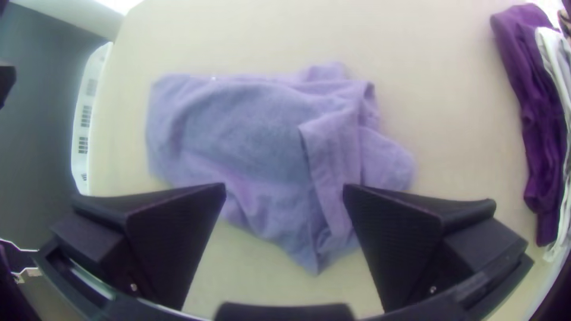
How far away does the surface at (244,266) sit from the point where this was shot, in metres? No need to be exact. Answer in JSON. Answer: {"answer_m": 0.21}
How far away does the surface at (172,151) sit from the point where this was shot, in metres? No need to be exact. Answer in JSON. Answer: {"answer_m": 0.22}
How far away does the surface at (250,37) sit from the point where this was shot, in metres? No need to be exact. Answer in JSON. Answer: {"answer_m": 0.24}
